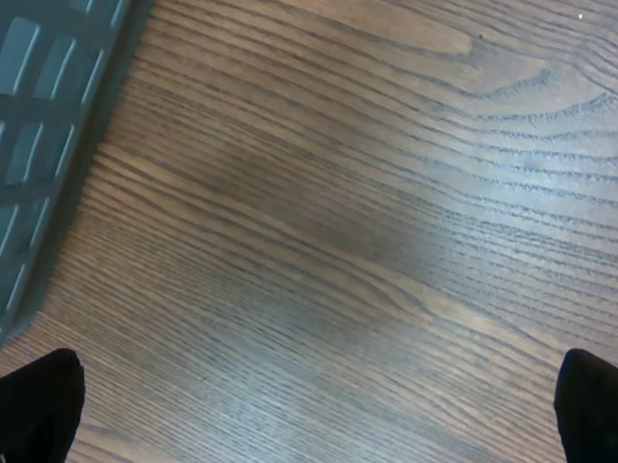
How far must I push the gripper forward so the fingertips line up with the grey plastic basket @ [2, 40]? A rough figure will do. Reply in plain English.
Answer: 0.08 meters forward.
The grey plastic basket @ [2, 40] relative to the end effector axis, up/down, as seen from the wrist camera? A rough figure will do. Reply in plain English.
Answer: A correction of 0.06 meters up.
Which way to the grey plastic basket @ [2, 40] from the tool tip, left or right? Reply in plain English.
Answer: For the grey plastic basket @ [2, 40], it's left.
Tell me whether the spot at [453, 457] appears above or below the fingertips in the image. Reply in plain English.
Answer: In the image, the spot at [453, 457] is below the fingertips.
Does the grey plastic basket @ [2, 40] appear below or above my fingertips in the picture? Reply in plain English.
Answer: The grey plastic basket @ [2, 40] appears above the fingertips in the picture.
